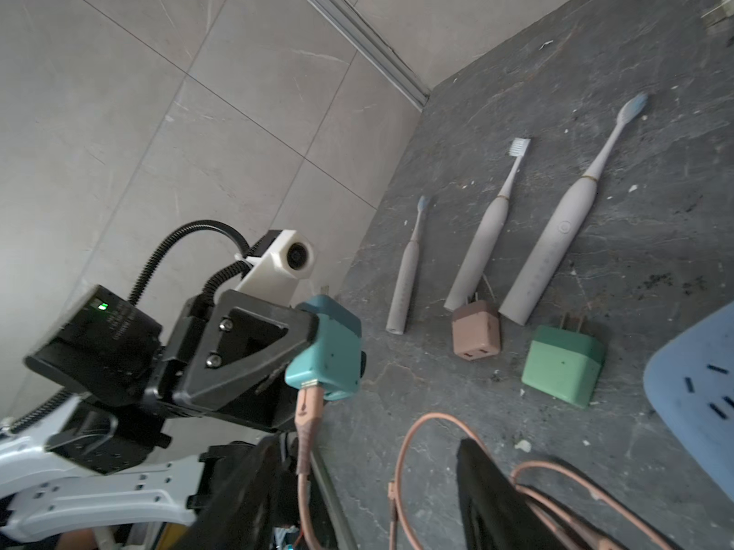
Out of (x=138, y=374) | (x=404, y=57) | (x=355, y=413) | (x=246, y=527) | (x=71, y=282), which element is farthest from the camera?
(x=404, y=57)

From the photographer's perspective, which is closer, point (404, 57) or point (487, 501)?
point (487, 501)

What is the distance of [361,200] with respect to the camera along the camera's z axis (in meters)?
0.754

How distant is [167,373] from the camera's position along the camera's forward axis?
18.0 centimetres

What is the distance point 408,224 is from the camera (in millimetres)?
540

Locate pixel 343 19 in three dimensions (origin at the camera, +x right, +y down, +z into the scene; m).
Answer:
(-0.048, -0.507, 0.657)

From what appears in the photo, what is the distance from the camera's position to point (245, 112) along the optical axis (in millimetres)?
623

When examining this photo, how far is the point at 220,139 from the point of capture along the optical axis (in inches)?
24.07

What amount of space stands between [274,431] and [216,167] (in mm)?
552

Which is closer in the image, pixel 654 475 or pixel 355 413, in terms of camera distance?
pixel 654 475

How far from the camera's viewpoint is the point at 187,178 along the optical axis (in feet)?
1.968

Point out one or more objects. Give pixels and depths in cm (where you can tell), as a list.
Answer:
- green adapter (563, 367): 21.1 cm
- pink cable (306, 414)
- teal charging adapter (324, 356): 16.0 cm
- brown adapter (475, 329): 28.9 cm

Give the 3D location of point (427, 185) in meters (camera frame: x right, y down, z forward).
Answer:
(0.106, -0.145, 0.537)

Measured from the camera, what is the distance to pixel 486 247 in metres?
0.336

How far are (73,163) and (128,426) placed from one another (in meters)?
0.515

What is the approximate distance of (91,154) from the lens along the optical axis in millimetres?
536

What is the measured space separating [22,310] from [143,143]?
13.06 inches

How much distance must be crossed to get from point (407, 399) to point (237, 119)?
0.583m
